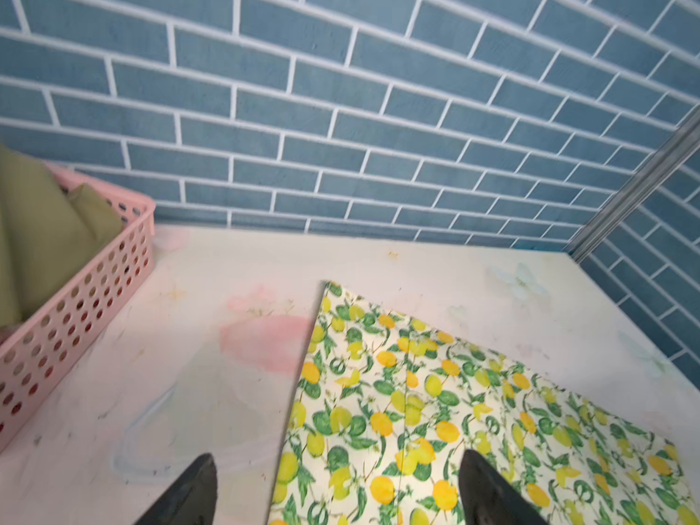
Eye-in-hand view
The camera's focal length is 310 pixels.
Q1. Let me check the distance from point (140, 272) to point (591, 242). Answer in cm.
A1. roughly 85.6cm

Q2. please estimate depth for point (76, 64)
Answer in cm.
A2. It's roughly 30.6cm from the lens.

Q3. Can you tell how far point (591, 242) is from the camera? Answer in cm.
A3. About 72.0cm from the camera.

